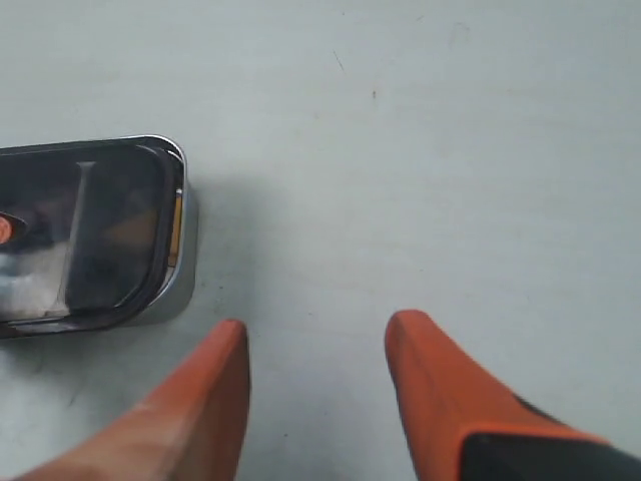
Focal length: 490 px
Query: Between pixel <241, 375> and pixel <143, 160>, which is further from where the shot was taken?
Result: pixel <143, 160>
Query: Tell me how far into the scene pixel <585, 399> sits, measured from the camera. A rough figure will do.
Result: 329 millimetres
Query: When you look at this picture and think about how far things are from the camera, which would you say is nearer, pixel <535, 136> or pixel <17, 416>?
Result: pixel <17, 416>
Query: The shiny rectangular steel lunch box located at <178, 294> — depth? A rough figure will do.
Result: 355 millimetres
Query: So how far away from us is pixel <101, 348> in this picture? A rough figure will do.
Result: 381 millimetres
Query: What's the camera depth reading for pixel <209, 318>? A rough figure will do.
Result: 382 millimetres
